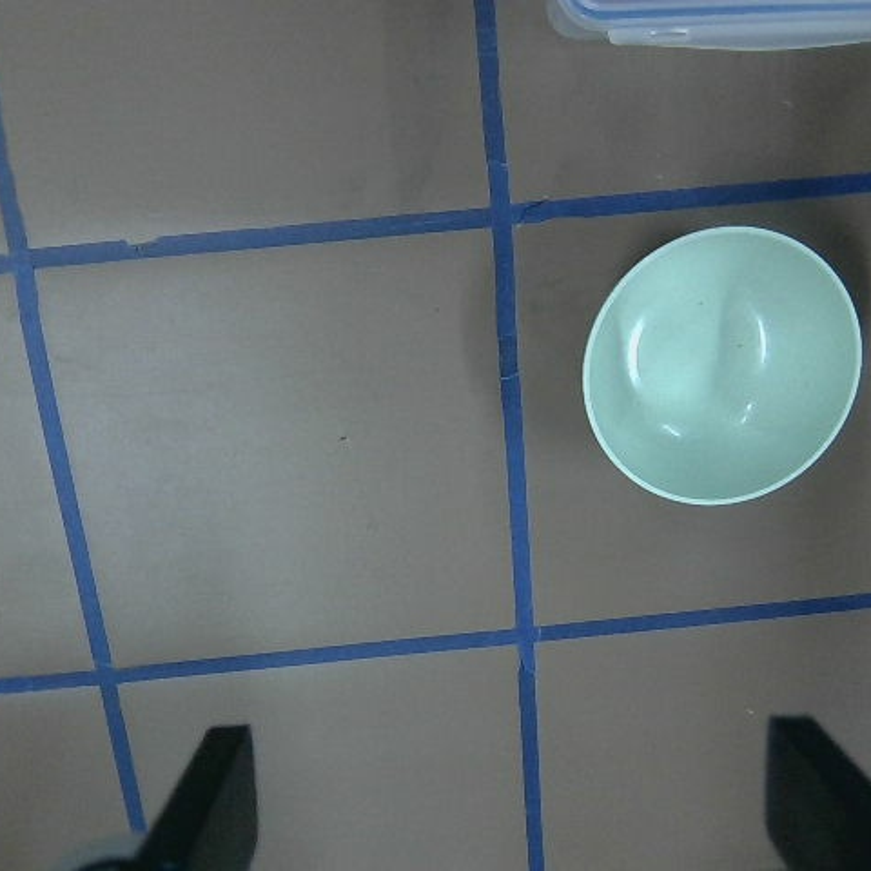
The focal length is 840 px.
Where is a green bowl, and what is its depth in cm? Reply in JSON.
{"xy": [723, 354], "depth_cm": 45.2}
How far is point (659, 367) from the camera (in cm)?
45.3
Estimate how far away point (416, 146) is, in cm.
42.2
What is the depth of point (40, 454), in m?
0.455
